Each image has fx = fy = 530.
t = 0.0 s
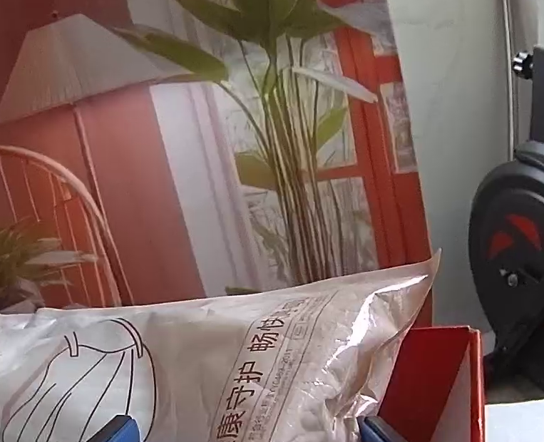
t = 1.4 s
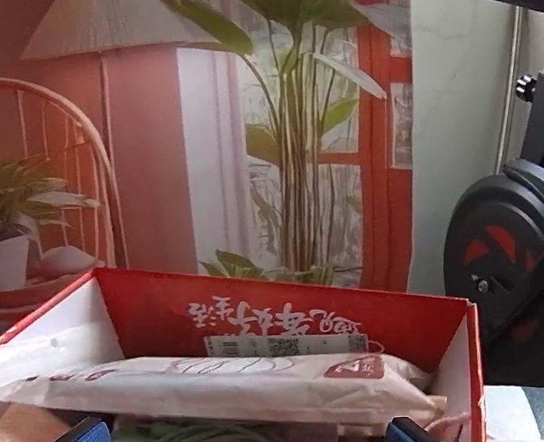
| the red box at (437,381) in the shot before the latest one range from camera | 0.310 m. |
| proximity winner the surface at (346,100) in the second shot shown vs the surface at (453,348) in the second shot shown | The surface at (453,348) in the second shot shown. |
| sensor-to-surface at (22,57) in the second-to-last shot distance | 0.667 m. |
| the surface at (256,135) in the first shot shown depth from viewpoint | 0.780 m. |
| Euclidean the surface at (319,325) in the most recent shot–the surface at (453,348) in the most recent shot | 0.100 m. |
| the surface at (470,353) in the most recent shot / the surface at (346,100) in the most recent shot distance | 0.611 m. |
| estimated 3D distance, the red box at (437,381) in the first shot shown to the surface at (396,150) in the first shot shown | 0.582 m. |
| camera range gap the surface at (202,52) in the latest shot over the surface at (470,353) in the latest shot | 0.467 m. |
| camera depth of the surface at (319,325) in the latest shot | 0.383 m. |
